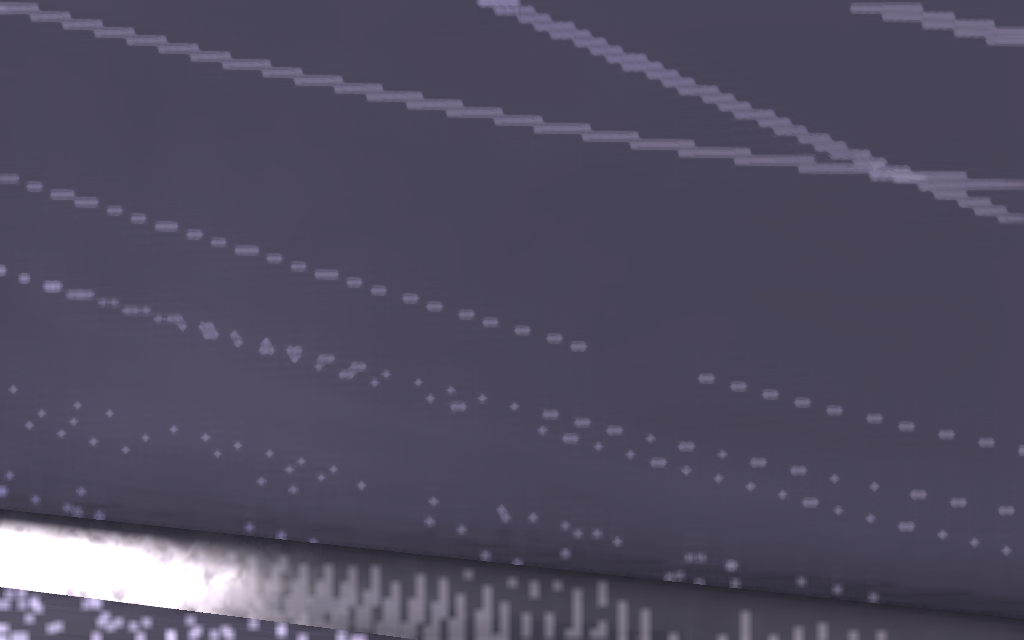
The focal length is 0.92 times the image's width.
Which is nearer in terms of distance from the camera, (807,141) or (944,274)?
(807,141)

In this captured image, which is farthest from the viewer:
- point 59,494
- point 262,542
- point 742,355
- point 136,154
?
point 262,542

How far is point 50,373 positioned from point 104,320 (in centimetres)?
13.9

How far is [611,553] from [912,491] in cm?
57.1

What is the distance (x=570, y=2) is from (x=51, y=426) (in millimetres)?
630

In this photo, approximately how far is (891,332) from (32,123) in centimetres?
25.3

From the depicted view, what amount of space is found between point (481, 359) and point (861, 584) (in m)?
0.847

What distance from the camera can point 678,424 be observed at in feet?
1.481

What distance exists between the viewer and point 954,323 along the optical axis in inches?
11.32

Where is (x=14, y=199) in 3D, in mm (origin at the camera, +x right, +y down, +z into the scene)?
(-148, -36, 282)

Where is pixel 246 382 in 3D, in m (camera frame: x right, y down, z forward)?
(-0.133, 0.031, 0.474)

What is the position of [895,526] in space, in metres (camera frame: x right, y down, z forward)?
(0.267, 0.144, 0.661)

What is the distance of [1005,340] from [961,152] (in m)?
0.123

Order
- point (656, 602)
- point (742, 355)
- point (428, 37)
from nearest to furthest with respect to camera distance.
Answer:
1. point (428, 37)
2. point (742, 355)
3. point (656, 602)

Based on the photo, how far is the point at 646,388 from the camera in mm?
398

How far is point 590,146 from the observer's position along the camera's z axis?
0.212 m

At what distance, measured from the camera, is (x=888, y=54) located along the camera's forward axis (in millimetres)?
169

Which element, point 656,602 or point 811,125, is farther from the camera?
point 656,602

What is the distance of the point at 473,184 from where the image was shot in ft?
0.778

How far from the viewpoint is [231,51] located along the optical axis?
193mm

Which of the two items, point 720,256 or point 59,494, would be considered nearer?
point 720,256

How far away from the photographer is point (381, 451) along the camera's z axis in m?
0.617

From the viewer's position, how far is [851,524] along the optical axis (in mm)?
675
